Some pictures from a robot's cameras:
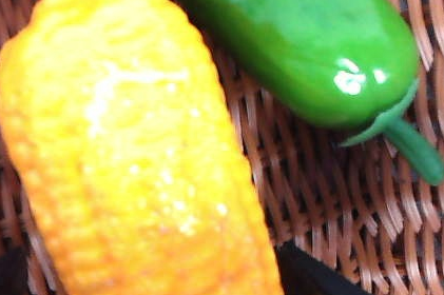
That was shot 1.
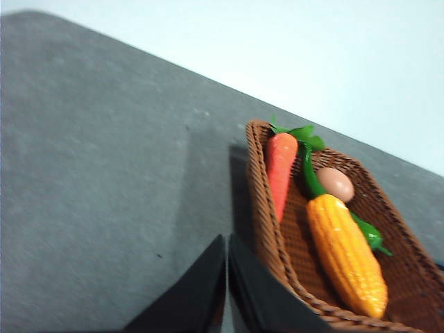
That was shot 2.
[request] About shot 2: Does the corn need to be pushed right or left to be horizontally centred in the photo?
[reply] Left.
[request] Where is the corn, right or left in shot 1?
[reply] Left.
